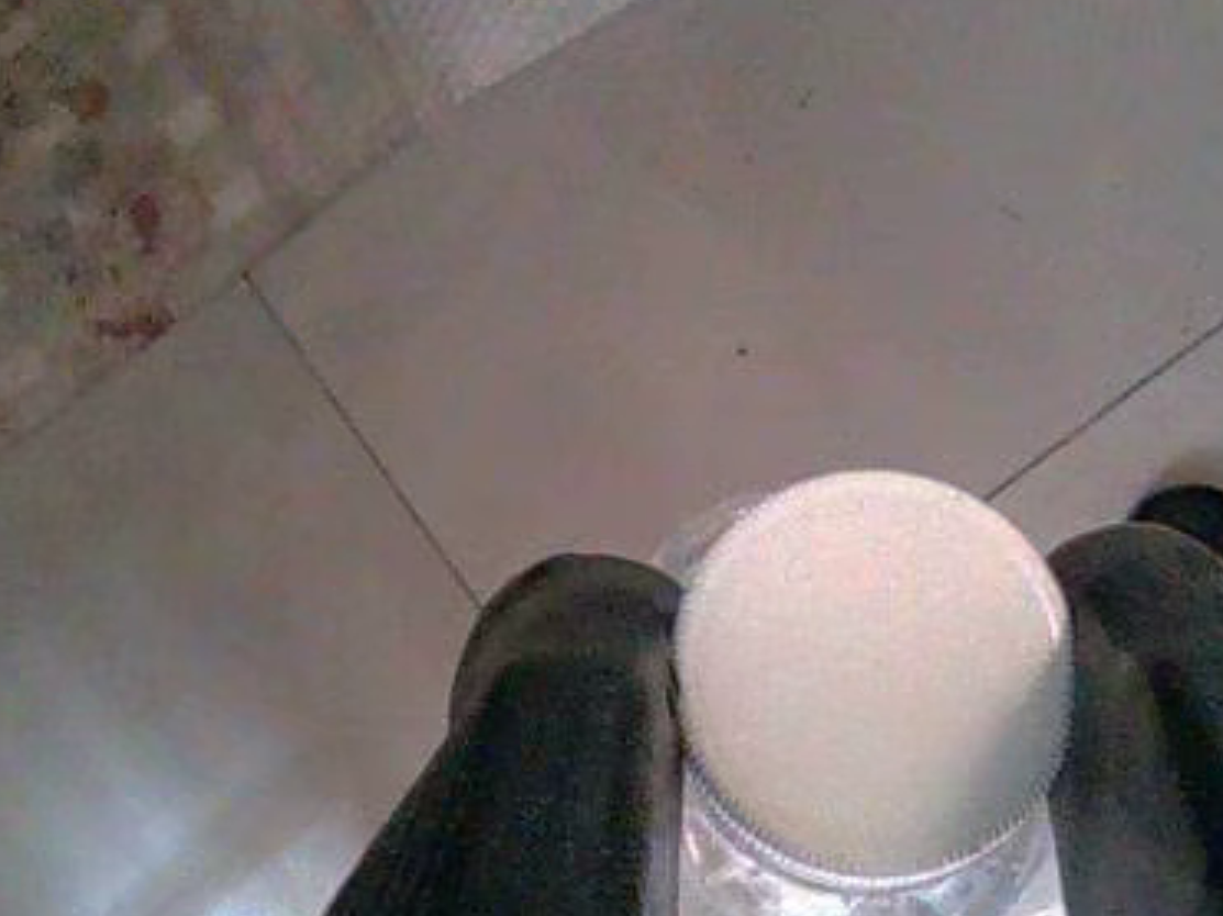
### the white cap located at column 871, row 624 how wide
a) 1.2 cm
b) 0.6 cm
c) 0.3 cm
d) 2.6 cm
d

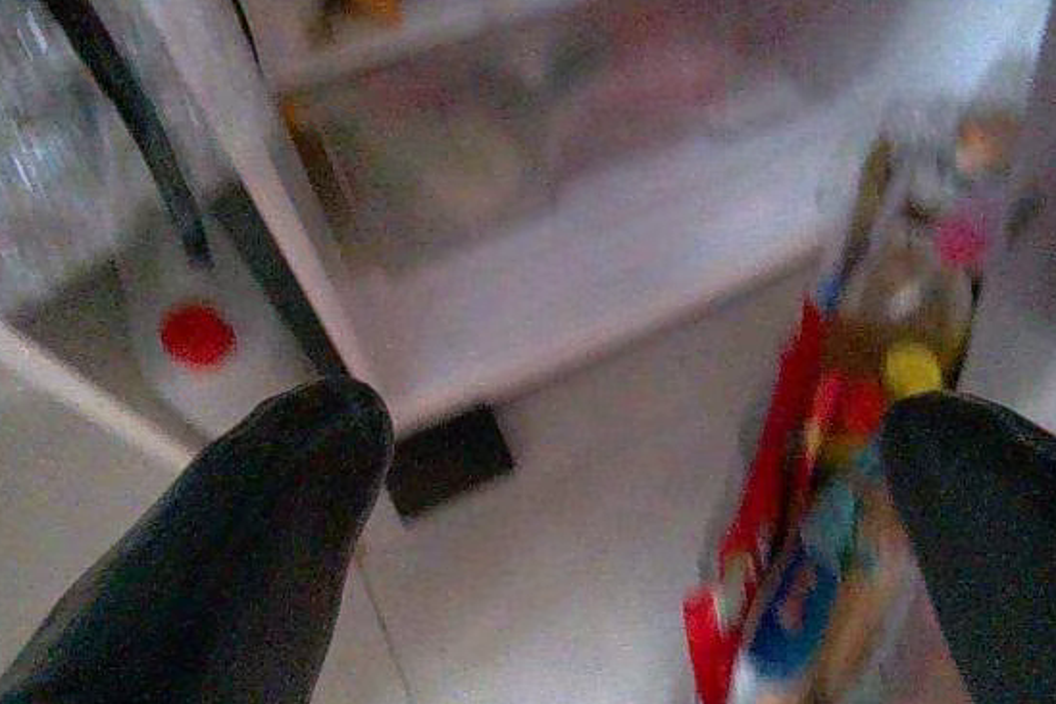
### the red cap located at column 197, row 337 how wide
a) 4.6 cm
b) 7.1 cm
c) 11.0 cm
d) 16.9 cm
a

